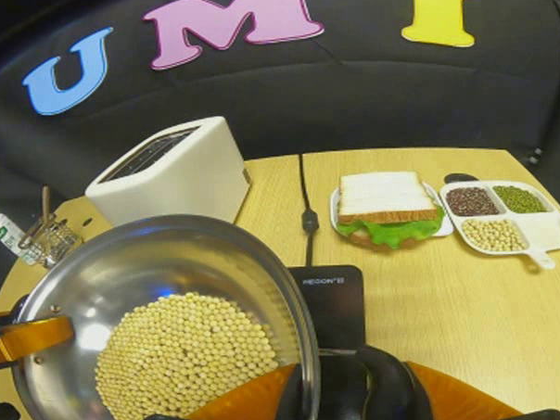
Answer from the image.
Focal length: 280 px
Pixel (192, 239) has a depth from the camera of 0.199 m.
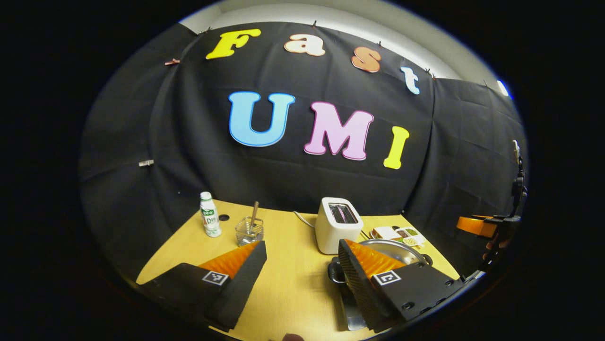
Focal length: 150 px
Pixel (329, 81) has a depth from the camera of 0.654 m.
